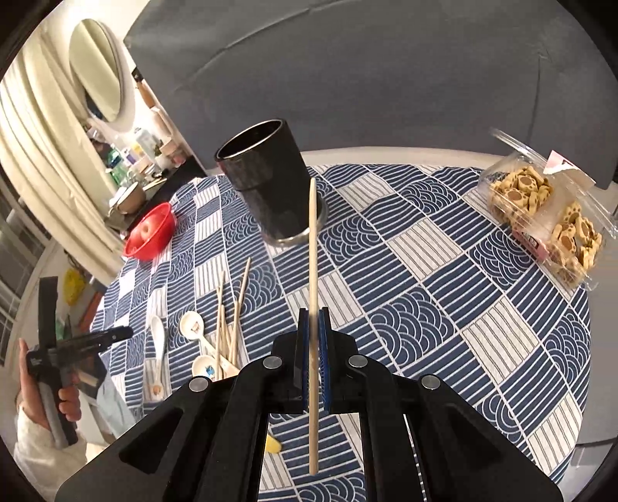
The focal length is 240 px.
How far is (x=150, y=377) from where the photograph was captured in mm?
286

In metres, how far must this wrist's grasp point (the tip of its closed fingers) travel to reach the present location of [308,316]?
0.02

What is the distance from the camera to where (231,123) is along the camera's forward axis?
52.4 centimetres

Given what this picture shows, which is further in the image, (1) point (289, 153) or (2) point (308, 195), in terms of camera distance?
(2) point (308, 195)

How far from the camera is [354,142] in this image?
44.4 centimetres

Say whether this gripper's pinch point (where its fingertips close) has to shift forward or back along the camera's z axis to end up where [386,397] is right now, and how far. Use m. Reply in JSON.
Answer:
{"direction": "back", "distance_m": 0.070}

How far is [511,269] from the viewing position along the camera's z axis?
0.674ft

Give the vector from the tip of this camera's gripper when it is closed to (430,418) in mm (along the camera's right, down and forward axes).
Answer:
(34, 10, -79)

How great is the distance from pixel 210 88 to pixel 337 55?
0.33 m

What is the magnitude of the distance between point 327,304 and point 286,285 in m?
0.07

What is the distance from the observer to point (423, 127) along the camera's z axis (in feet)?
1.14

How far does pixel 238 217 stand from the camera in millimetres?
455

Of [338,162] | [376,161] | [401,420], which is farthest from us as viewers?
[338,162]

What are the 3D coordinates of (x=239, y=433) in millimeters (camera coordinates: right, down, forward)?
(-18, 46, 47)

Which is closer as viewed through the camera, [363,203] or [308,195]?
[308,195]

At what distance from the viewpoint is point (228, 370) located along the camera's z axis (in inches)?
9.88

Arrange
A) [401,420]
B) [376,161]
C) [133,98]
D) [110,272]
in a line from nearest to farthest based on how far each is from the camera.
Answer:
[401,420] → [376,161] → [133,98] → [110,272]

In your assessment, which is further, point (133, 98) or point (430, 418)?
point (133, 98)

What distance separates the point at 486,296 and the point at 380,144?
1.140 feet

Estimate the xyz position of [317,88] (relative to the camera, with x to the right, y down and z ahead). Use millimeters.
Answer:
(17, -318, 367)

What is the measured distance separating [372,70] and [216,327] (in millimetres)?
473

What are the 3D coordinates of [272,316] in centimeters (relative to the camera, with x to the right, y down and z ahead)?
(-4.5, 7.4, 28.9)

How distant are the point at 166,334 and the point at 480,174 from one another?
1.852ft

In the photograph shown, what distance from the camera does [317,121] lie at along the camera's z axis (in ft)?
1.42

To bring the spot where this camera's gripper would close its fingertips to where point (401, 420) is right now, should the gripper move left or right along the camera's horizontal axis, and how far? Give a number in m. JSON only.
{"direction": "right", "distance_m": 0.024}

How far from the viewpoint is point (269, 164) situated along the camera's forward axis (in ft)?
0.86

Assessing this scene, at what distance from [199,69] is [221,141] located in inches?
9.35
